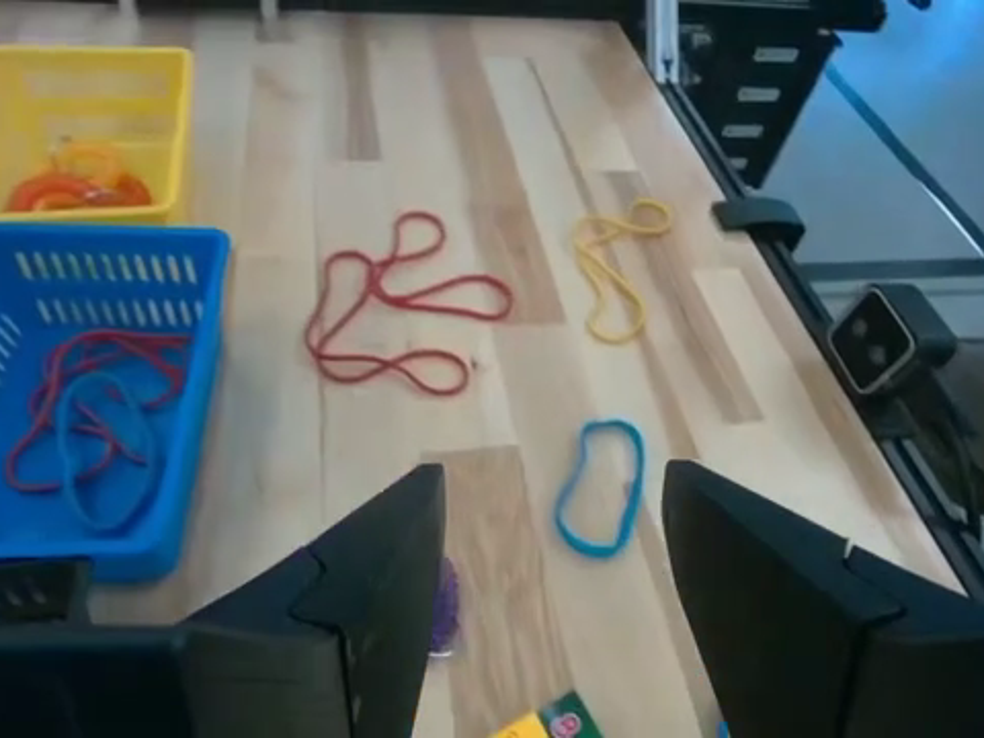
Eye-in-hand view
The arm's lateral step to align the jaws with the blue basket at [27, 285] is 9.0 in to the left.
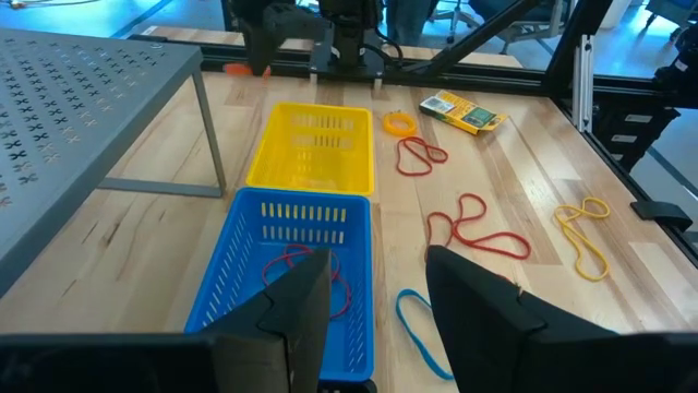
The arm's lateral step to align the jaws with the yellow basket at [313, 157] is 2.3 in to the left.
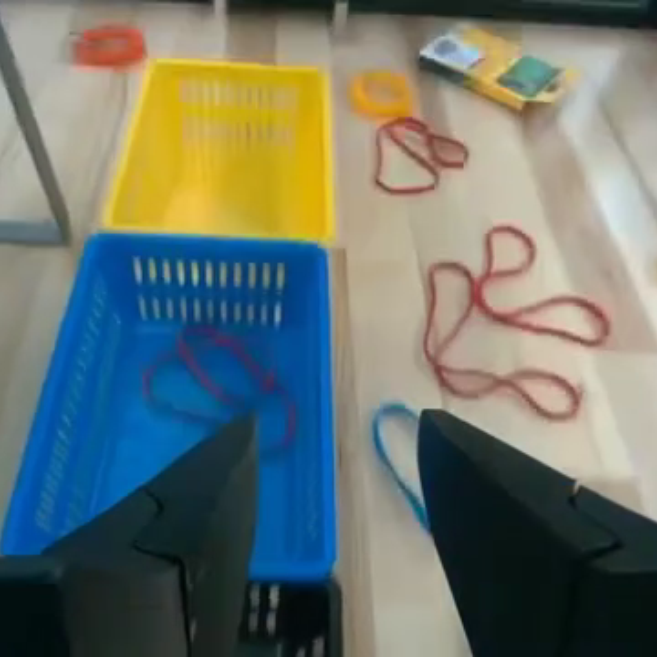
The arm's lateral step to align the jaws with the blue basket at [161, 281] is 3.0 in to the left.
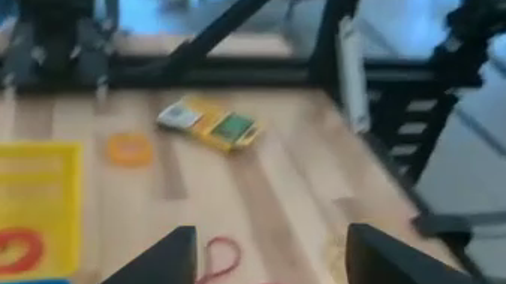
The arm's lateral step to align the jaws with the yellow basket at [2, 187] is 8.5 in to the left.
